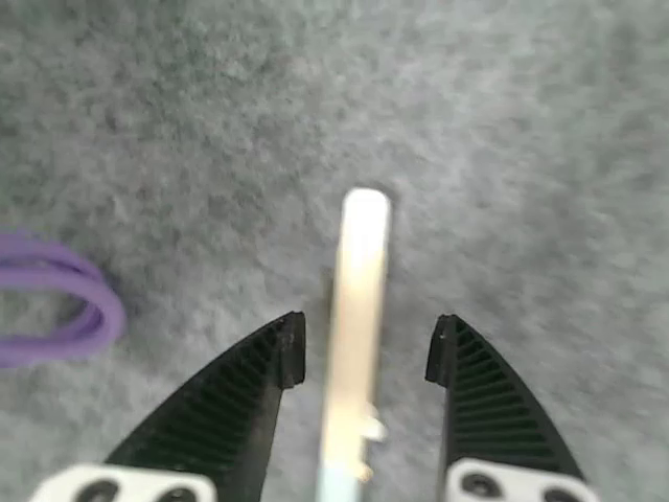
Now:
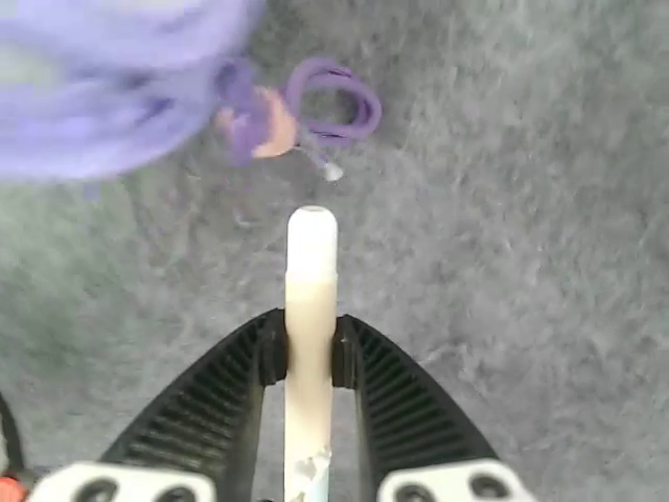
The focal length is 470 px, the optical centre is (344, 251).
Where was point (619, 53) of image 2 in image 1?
[530, 323]
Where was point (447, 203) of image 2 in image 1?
hidden
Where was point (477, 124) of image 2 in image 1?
hidden
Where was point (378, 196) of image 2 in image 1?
[99, 433]
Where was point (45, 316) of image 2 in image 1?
out of view
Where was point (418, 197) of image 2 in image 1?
hidden
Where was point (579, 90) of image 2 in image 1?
hidden
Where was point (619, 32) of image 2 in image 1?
[539, 295]
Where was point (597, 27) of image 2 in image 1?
[509, 280]
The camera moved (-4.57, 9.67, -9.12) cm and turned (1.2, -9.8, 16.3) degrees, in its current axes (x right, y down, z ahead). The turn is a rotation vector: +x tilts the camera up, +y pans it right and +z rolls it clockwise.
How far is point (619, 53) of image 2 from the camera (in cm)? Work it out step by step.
In image 1: (530, 323)
Lens distortion: small
Corrected for the turn = (530, 323) rotated by (-1.2, 9.8, -16.3) degrees = (646, 268)
Shift in y = 268 - 53 = 215 px
Pixels from centre = 268 - 251 = 17 px
Depth = (focal length * move down - pixels from centre * move ahead) / shift = (470 * 9.67 - 17 * (-9.12)) / 215 = (4544.9 - (-155.04)) / 215 = 4699.94 / 215 = 21.9 cm
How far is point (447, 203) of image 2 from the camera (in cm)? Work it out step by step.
In image 1: hidden, so can't triangulate
Estimated depth ~ 23.6 cm
